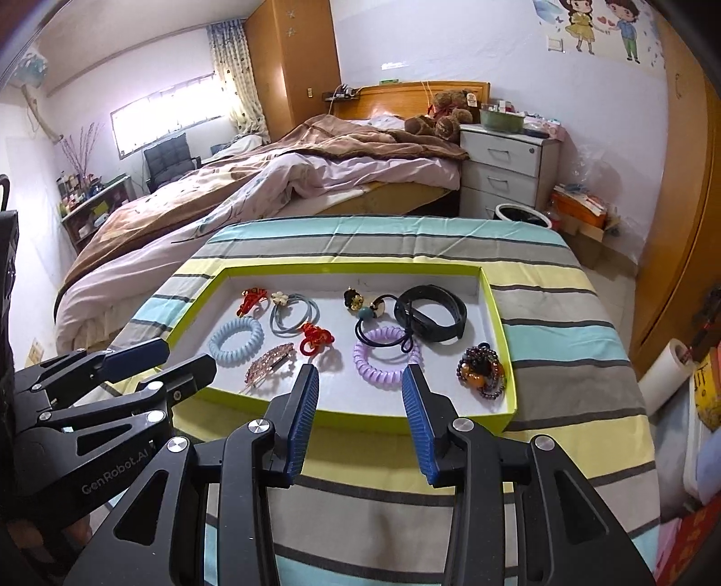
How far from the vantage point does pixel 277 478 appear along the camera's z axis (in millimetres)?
62

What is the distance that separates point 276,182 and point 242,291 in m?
0.55

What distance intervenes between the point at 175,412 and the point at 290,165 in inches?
29.96

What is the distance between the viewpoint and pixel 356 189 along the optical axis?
947 mm

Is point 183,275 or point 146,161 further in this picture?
point 146,161

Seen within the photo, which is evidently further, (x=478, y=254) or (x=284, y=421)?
(x=478, y=254)

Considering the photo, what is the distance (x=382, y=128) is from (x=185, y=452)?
1803 millimetres

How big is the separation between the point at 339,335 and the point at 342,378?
0.04 m

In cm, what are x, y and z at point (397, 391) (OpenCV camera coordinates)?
(2.7, 7.1, 19.0)

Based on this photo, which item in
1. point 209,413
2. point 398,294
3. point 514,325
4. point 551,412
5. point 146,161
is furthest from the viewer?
point 146,161

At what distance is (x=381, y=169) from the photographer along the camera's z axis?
969mm

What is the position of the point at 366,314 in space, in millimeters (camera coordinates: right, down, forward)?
(5, 18, 241)

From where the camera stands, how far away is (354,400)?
0.19 meters

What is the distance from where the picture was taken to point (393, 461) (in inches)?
5.95

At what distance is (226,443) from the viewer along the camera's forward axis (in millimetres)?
66

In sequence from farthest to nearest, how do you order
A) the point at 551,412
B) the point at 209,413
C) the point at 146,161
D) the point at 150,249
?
the point at 146,161 → the point at 150,249 → the point at 209,413 → the point at 551,412

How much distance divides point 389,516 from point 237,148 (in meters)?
2.85

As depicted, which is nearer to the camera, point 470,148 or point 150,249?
point 150,249

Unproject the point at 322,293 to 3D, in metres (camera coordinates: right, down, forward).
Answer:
(-0.040, 0.000, 0.287)

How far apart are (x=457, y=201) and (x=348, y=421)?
136.3cm

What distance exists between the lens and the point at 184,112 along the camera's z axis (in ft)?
6.40

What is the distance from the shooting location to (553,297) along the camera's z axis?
245 mm

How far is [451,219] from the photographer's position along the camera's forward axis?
1.257 ft
